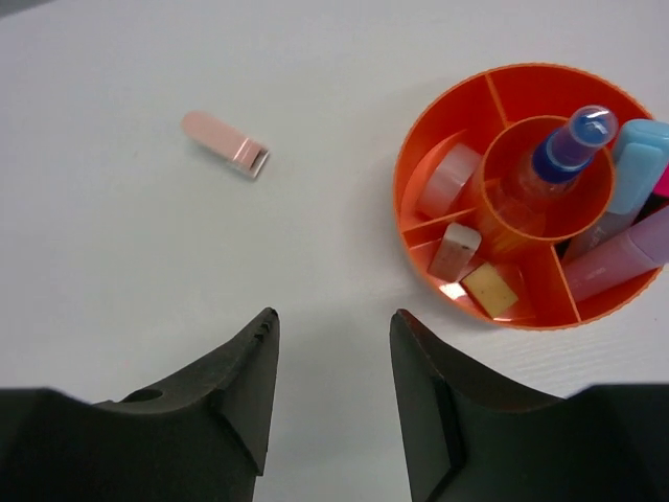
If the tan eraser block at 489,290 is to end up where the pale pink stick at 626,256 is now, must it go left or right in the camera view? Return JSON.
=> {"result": "right"}
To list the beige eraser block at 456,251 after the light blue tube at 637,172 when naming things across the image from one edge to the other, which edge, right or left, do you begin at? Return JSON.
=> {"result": "right"}
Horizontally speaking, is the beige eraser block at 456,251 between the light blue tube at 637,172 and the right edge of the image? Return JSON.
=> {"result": "no"}
